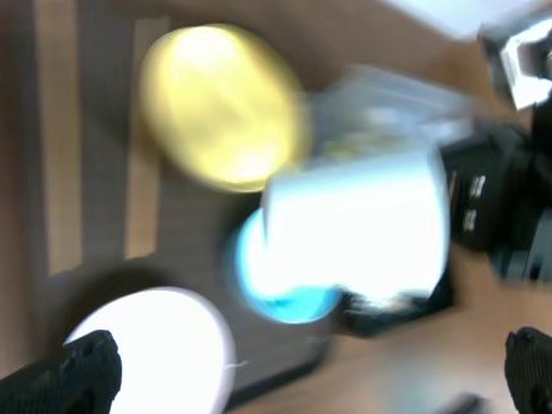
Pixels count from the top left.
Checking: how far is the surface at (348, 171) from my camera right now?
I'd say 0.215 m.
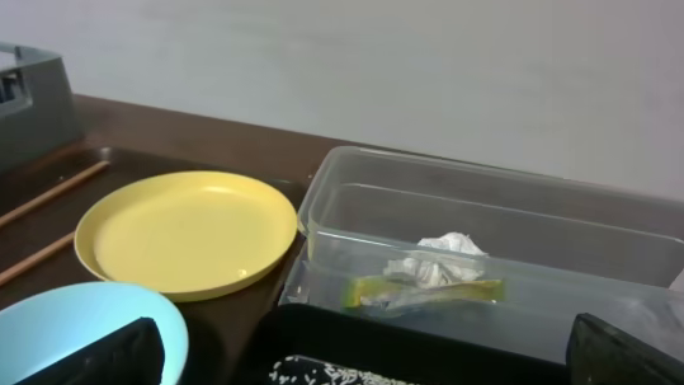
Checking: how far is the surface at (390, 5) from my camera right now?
I'd say 0.527 m.
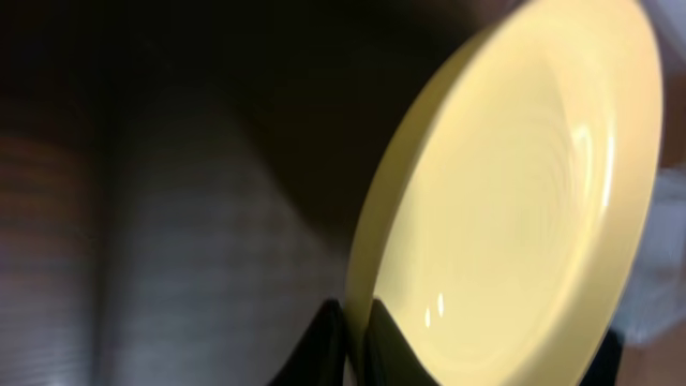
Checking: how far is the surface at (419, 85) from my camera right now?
I'd say 0.254 m.
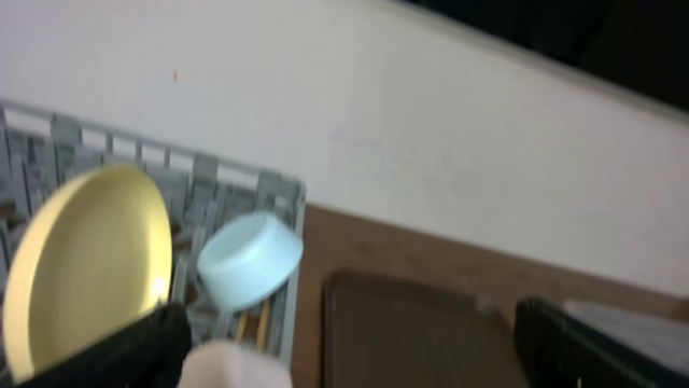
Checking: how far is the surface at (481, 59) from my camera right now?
I'd say 0.548 m.
